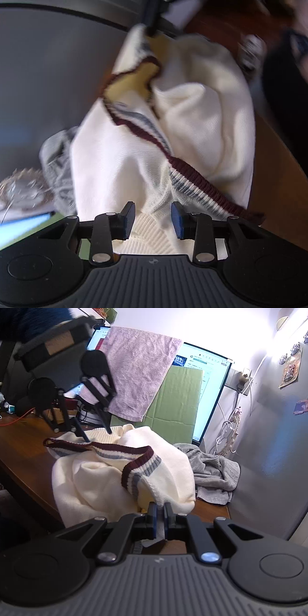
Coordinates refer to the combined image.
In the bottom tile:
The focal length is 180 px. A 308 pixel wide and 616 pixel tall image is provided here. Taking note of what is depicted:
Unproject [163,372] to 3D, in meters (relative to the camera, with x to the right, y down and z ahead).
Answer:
(0.030, -0.313, 0.562)

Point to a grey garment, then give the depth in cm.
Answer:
(214, 474), 46.1 cm

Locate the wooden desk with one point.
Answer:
(19, 449)

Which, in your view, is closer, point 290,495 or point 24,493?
point 290,495

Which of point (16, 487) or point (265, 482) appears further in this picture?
point (265, 482)

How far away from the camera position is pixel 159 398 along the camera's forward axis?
0.579 m

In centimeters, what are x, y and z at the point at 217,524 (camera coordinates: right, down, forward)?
(3.2, 3.2, 8.1)

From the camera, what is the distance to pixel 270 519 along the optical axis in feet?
0.696

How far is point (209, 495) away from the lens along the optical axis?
42.0 cm

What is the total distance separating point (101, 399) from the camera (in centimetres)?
25.1

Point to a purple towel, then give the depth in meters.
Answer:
(140, 379), 0.578 meters

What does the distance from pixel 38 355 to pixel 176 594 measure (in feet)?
0.687

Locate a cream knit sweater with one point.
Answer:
(107, 483)

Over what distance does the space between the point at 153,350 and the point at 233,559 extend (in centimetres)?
68.3

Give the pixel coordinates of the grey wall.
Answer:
(282, 449)

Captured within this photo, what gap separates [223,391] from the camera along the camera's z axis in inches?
25.26

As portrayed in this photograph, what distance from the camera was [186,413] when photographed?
0.568 metres

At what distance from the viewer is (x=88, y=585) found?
0.133ft

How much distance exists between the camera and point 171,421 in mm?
580

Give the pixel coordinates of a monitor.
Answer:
(209, 391)

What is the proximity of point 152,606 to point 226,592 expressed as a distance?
2.2 cm

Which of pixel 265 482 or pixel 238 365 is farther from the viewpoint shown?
pixel 238 365

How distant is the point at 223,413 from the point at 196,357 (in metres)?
0.247
